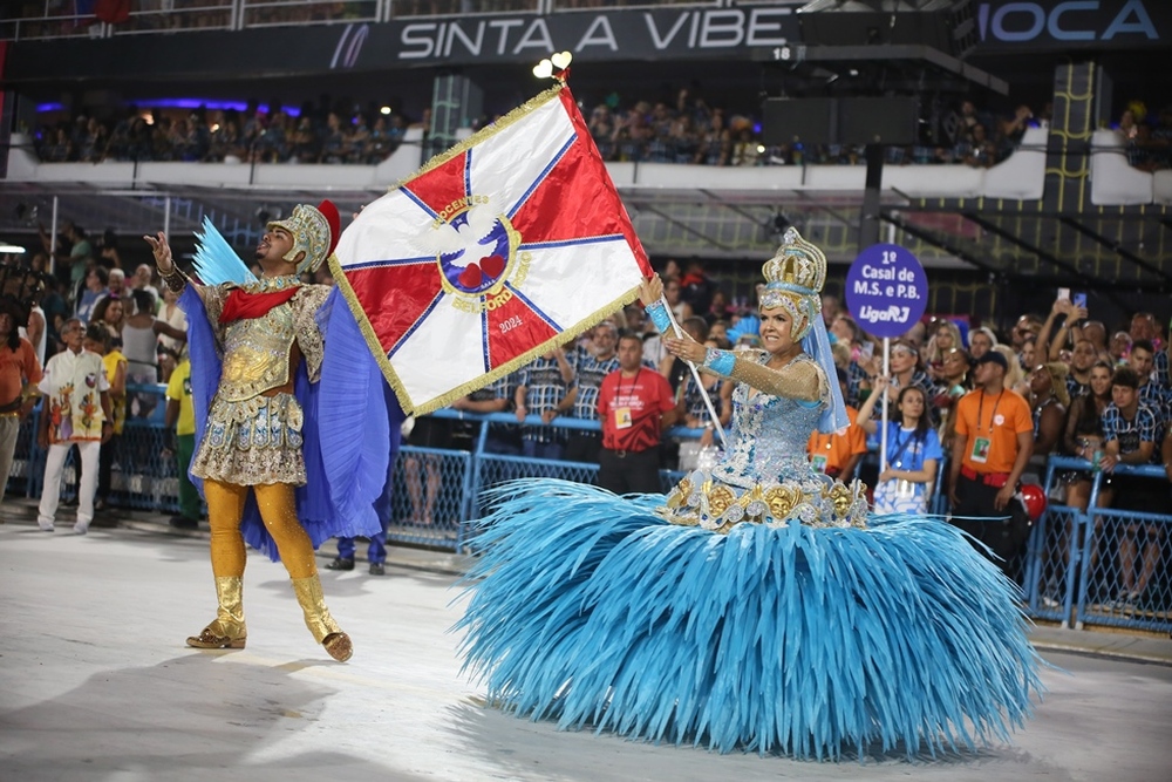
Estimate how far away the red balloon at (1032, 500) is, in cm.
960.2
